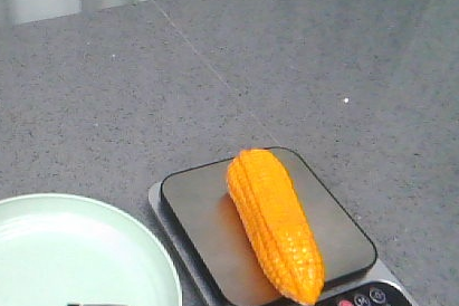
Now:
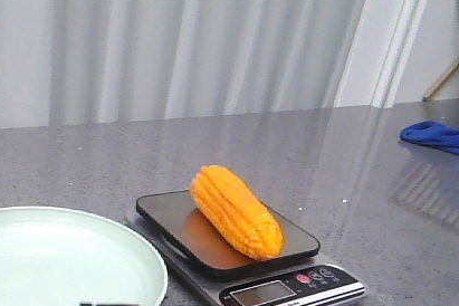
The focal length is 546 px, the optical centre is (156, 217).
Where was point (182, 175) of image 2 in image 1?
[232, 101]
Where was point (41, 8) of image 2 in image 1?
out of view
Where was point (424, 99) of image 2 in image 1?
out of view
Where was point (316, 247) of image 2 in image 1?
[371, 261]
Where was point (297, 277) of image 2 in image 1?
[339, 305]
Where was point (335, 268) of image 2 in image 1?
[390, 286]
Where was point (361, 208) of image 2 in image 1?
[451, 151]
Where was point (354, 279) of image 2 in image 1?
out of view
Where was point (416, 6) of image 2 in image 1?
out of view
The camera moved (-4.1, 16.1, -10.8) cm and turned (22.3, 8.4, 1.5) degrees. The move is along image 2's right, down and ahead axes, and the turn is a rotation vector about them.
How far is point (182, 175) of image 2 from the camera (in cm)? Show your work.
Same point in image 1: (232, 101)
Lens distortion: small
Corrected for the turn = (232, 101) rotated by (-22.3, -8.4, -1.5) degrees = (150, 316)
Parallax in y = 316 − 175 = 141 px
Pixels from centre = 316 − 217 = 99 px
Depth = (focal length × move down − pixels from centre × move ahead) / parallax = (546 × 16.1 − 99 × (-10.8)) / 141 = (8790.6 − (-1069.2)) / 141 = 9859.8 / 141 = 69.9 cm
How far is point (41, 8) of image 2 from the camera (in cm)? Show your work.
Same point in image 1: out of view, so can't triangulate
Depth ≈ 72.2 cm
